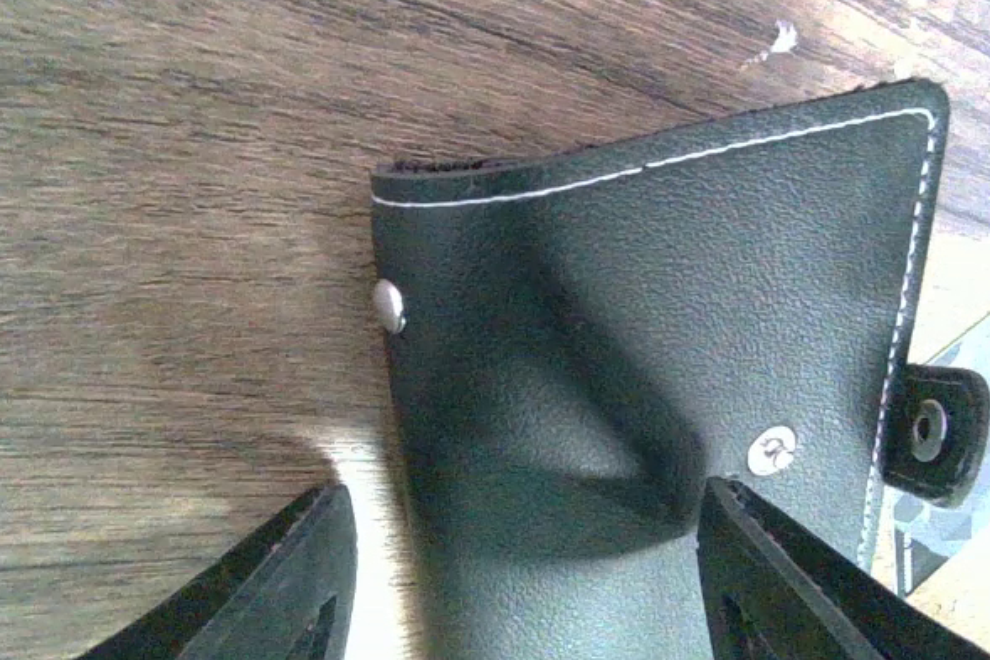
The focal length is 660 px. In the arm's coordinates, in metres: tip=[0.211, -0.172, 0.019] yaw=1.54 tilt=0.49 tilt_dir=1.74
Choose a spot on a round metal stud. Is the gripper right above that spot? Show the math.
Round metal stud: at (774, 449)
Going straight down, the gripper lands at: (528, 522)
Offset right in the image ≈ 0.037 m
Offset up in the image ≈ 0.007 m
Image right, in the arm's axes = (cos(yaw), sin(yaw)) = (cos(1.54), sin(1.54)) = (0.031, 1.000)
Image up, in the arm's axes = (-sin(yaw), cos(yaw)) = (-1.000, 0.031)
Move = offset right · image right + offset up · image up = 0.037 · (0.031, 1.000) + 0.007 · (-1.000, 0.031) = (-0.006, 0.037) m
Goal = tip + move = (0.211, -0.172) + (-0.006, 0.037) = (0.205, -0.135) m
Length of the move = √((-0.006)² + 0.037²) = 0.037 m
Lined up (within 0.02 m)? 0.037 ≥ 0.02, so no
